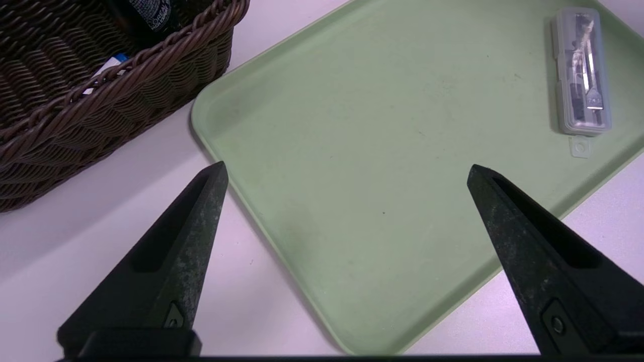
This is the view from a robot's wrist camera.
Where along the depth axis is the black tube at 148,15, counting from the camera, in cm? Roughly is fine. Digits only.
25

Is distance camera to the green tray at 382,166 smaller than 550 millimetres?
yep

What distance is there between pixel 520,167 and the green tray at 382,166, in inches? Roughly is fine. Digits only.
5

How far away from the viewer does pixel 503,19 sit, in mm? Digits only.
320

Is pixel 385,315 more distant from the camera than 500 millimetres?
nope

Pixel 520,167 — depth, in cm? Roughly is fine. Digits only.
28

